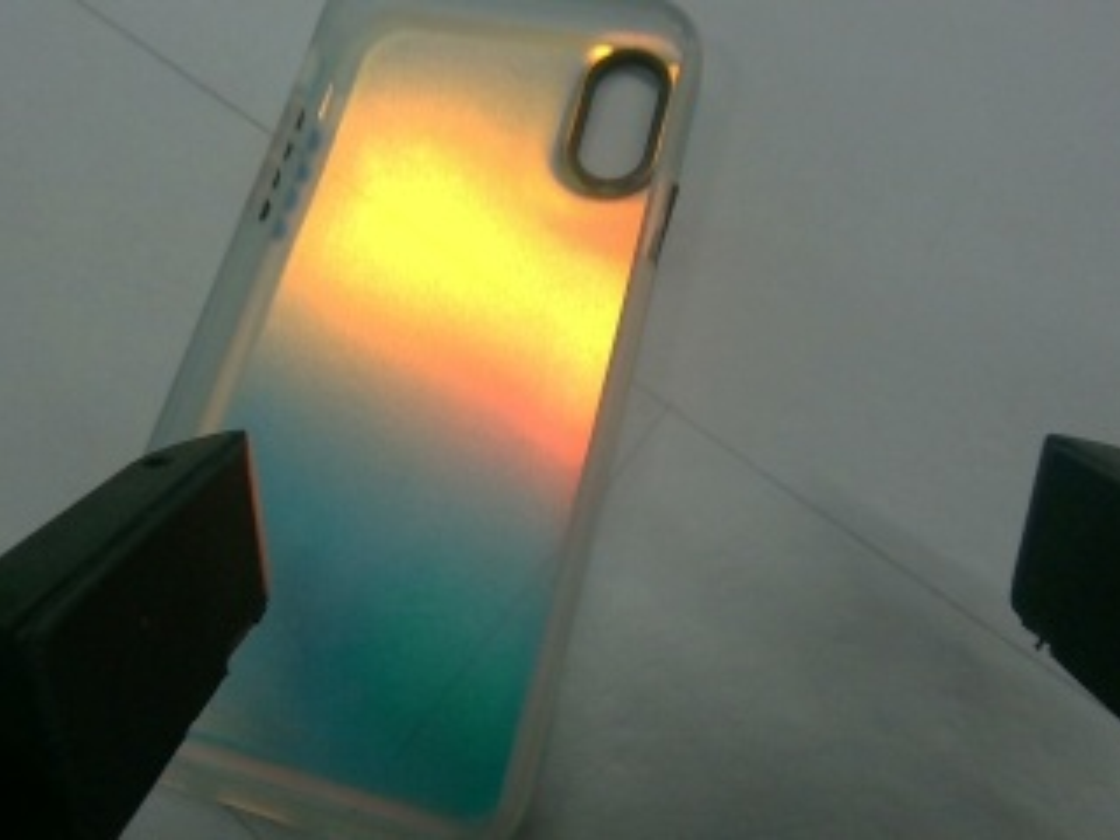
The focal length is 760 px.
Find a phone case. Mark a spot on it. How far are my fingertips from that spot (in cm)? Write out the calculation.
Where the fingertips would meet: pixel (625, 463), depth ~ 11.2 cm
Phone case: pixel (411, 351), depth ~ 13.5 cm
Forward = object depth - fingertip depth = 13.5 - 11.2 = 2.3 cm
Right of the fingertips ~ -3.6 cm
Down from the fingertips ~ -1.8 cm
Straight-line distance = sqrt(forward**2 + right**2 + down**2) = sqrt(2.3**2 + (-3.6)**2 + (-1.8)**2) = 4.6 cm
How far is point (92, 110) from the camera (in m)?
0.157
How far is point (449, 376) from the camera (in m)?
0.133
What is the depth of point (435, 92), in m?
0.150
